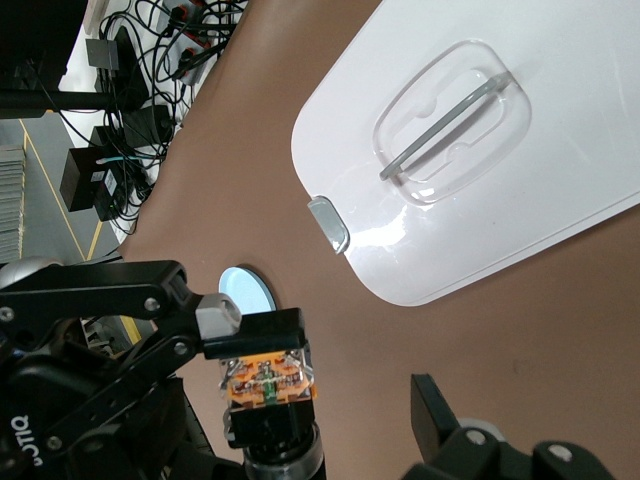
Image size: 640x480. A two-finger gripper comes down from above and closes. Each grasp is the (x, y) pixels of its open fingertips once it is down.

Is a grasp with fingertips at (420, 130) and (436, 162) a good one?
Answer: Yes

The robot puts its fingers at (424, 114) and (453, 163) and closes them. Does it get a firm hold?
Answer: Yes

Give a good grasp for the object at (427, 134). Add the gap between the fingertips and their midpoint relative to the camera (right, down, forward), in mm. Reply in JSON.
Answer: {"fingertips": [[430, 122], [451, 150]], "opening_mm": 28, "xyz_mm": [94, -84, 308]}

